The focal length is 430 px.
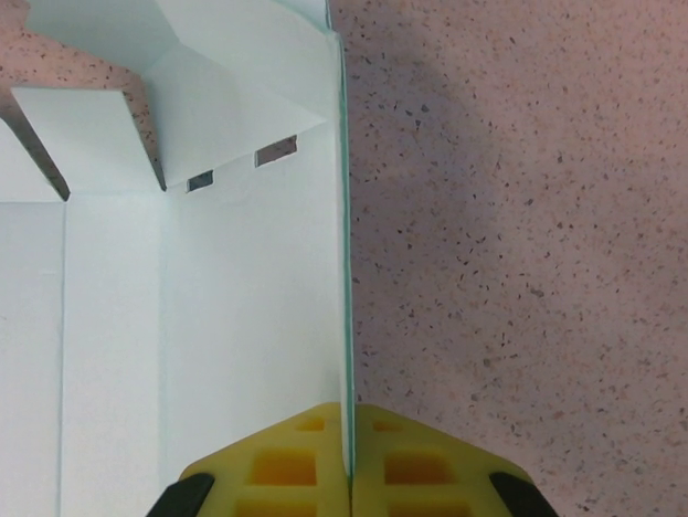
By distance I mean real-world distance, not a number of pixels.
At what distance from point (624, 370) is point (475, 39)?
19.0 cm

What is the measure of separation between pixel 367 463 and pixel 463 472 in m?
0.014

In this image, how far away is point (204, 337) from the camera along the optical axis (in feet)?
0.468

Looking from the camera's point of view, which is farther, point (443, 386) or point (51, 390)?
point (443, 386)

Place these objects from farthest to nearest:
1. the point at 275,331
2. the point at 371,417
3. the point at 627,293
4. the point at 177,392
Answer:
1. the point at 627,293
2. the point at 177,392
3. the point at 275,331
4. the point at 371,417

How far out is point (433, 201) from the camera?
214 mm

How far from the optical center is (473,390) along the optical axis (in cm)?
20.1

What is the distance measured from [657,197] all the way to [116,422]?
0.943 ft

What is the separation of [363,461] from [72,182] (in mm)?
158

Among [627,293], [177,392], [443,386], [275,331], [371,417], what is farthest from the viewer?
[627,293]

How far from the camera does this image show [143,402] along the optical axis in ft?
0.532

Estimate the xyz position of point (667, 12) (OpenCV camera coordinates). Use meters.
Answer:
(0.195, -0.148, 0.261)

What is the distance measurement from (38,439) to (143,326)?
5.7 centimetres

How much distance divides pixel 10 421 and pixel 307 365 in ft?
0.429

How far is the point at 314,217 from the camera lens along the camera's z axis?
0.109 meters

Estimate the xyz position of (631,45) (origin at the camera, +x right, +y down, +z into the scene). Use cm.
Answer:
(16.8, -12.5, 25.3)

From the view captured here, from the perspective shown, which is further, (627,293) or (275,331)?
(627,293)

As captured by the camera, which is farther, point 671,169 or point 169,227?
point 671,169

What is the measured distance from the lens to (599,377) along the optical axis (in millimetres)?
213

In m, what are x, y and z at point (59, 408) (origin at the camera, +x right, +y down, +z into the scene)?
(-0.108, 0.057, 0.161)

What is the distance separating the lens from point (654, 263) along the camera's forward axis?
0.230 m

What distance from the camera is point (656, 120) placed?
246mm

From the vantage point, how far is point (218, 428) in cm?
13.7
